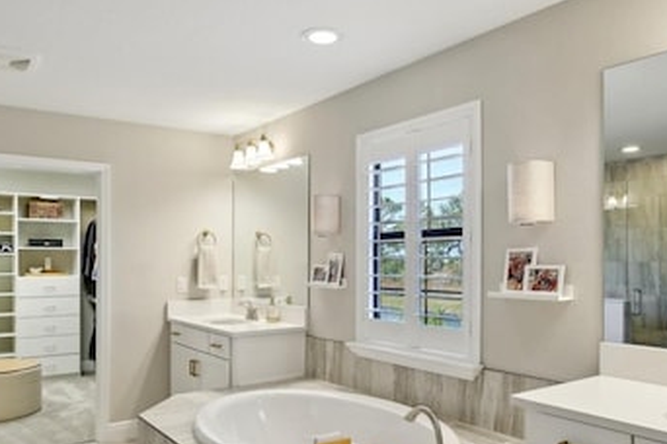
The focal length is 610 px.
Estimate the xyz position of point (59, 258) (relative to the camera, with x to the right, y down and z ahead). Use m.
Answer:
(-3.11, 0.42, 6.99)

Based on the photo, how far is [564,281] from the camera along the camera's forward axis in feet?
7.90

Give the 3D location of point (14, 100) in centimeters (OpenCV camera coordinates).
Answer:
(-208, -79, 408)

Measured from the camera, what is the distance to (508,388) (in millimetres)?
2628

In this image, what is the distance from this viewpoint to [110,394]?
4.43m

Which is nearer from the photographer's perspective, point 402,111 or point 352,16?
point 352,16

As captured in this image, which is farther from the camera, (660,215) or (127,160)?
(127,160)

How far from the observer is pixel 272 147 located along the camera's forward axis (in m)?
4.47

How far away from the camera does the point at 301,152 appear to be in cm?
421

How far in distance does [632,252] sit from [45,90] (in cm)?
342

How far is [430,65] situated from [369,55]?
0.31 meters

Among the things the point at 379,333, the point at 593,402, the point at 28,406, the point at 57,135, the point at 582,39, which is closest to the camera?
the point at 593,402

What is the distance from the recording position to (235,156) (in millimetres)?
4899

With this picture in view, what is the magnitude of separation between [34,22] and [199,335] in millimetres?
2219

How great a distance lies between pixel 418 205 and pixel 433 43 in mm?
807

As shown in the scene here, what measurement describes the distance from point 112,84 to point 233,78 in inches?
29.5

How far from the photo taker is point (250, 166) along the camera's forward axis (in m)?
4.66

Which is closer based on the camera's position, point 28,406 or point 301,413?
point 301,413

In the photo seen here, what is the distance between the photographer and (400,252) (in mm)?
3308

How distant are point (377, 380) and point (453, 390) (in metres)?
0.59

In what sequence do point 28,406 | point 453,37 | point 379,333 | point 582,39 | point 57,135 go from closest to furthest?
point 582,39 → point 453,37 → point 379,333 → point 57,135 → point 28,406

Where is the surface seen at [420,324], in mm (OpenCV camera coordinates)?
(453, 537, 3143)

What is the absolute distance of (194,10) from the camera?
2.62 metres
